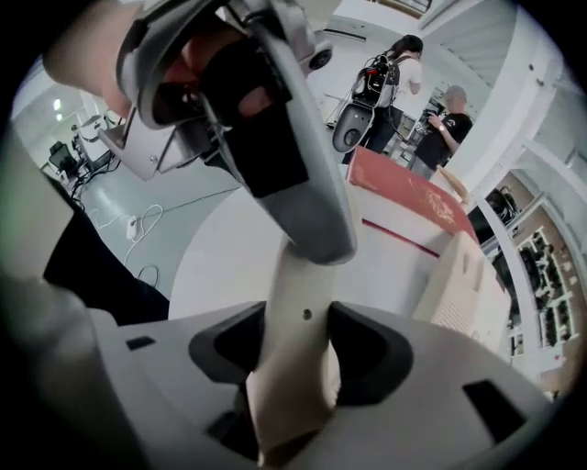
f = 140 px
Q1. Depth of point (327, 107) from the viewer?
A1. 264.5 centimetres

Q2. How far off is point (409, 153) from point (327, 107)?
A2. 285.0 centimetres

Q3. what is distance of point (234, 262) to the camera
A3. 13.0 centimetres

Q4. What's the 3D distance point (349, 313) to point (234, 262)?
A4. 11.3 centimetres

Q5. Estimate the camera's range to point (407, 134).
A5. 275.2 centimetres

